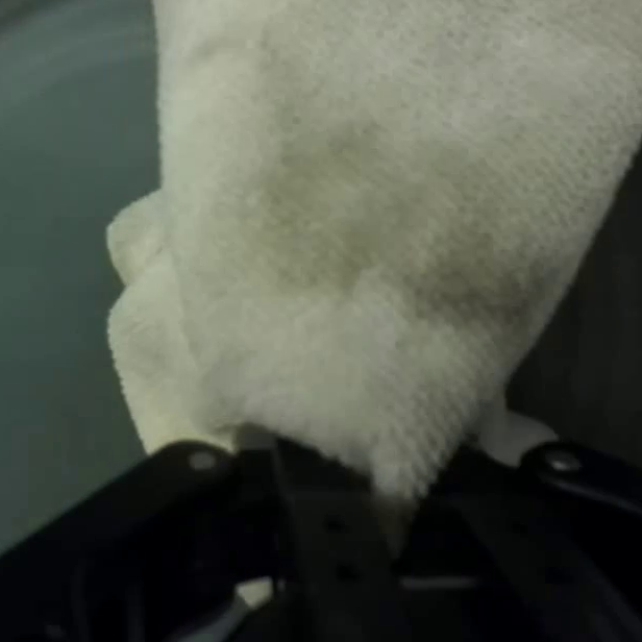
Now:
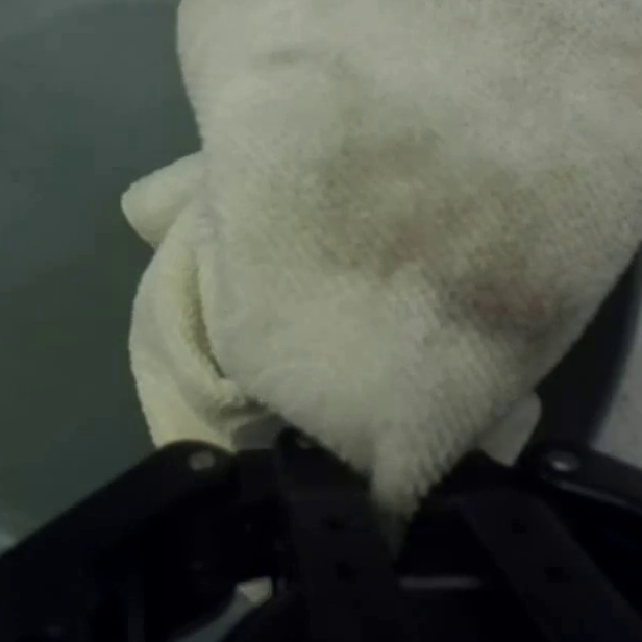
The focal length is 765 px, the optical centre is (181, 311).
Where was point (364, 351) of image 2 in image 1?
moved
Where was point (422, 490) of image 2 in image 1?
on the gripper
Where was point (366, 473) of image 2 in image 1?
on the gripper
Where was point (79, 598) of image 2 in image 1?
on the gripper
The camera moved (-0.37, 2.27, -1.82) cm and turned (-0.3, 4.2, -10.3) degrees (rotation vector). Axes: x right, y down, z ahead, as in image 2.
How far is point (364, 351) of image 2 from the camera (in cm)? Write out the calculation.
In image 1: it moved, so can't triangulate
Depth by eye ≈ 12.4 cm
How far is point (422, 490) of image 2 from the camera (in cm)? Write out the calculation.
In image 1: it moves with the camera, so can't triangulate
Depth by eye ≈ 11.5 cm
